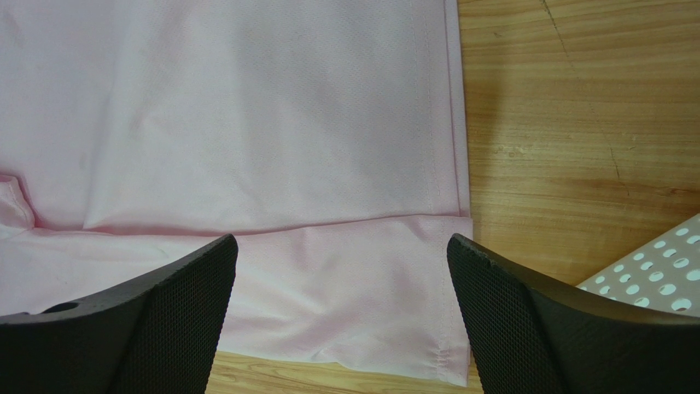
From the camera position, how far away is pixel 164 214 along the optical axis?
278 millimetres

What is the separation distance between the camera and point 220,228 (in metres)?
0.270

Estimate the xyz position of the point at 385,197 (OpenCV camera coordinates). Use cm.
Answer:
(2.6, 0.1, 23.0)

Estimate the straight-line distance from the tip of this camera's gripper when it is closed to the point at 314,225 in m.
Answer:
0.103

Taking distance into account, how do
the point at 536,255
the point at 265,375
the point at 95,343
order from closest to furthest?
the point at 95,343
the point at 536,255
the point at 265,375

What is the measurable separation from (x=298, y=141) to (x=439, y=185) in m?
0.094

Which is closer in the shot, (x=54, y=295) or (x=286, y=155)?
(x=286, y=155)

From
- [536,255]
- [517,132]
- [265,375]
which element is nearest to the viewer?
[517,132]

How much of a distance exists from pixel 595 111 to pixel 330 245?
177mm

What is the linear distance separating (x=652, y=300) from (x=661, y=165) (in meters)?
0.077

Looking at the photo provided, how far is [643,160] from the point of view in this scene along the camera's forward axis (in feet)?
0.613

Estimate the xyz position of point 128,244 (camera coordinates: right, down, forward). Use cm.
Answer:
(-18.6, 4.1, 29.9)

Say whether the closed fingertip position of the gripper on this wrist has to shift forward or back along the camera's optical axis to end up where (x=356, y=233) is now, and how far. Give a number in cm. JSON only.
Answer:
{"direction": "forward", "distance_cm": 9.2}

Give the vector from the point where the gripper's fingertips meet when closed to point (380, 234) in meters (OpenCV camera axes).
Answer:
(0.024, 0.009, 0.087)

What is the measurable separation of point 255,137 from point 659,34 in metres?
0.225

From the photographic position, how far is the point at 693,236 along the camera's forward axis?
16.8cm

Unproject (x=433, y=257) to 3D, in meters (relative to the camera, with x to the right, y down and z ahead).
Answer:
(0.057, 0.040, 0.230)

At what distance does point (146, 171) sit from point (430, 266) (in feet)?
0.723

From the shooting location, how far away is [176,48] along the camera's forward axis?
228 mm

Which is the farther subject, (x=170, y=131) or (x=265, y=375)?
(x=265, y=375)

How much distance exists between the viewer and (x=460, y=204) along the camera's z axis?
0.720 feet

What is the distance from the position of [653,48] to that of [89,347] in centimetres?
24.4

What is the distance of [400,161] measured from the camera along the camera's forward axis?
0.219 m

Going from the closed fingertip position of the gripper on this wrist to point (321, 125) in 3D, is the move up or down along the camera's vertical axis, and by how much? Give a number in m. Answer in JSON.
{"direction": "up", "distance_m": 0.061}

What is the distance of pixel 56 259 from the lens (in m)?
0.328

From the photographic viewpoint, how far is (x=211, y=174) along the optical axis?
255 mm

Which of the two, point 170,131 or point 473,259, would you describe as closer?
point 473,259
